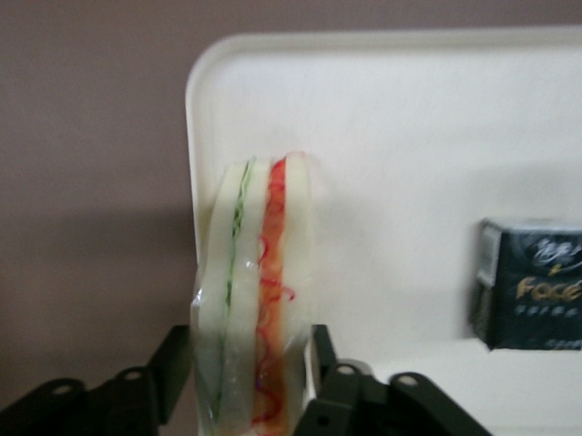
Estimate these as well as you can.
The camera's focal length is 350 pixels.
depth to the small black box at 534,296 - 193 millimetres.
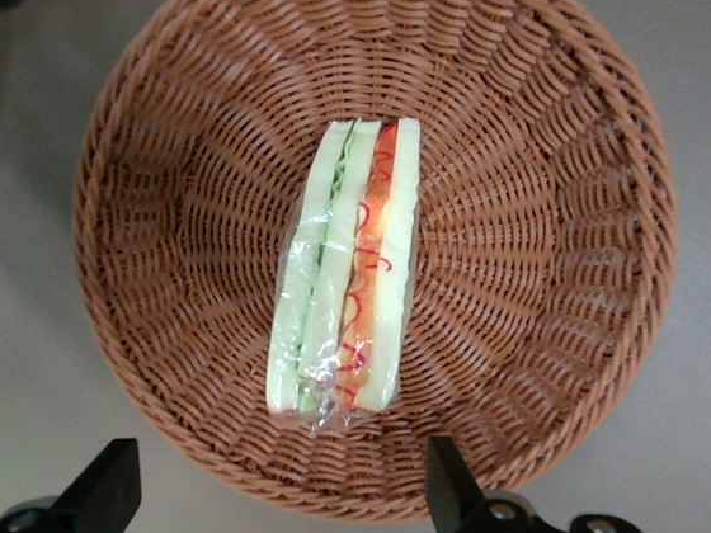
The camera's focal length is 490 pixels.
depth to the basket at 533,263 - 272 millimetres.
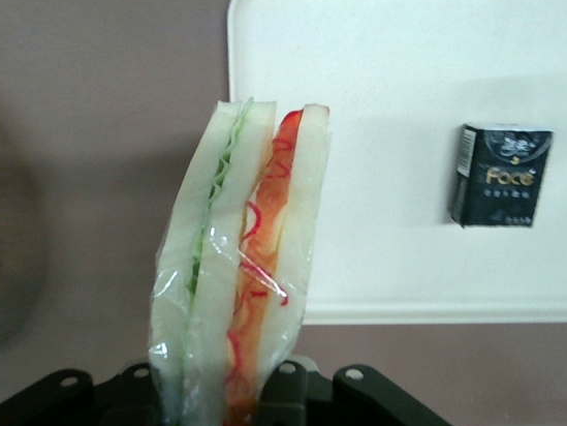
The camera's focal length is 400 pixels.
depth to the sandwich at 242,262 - 115 millimetres.
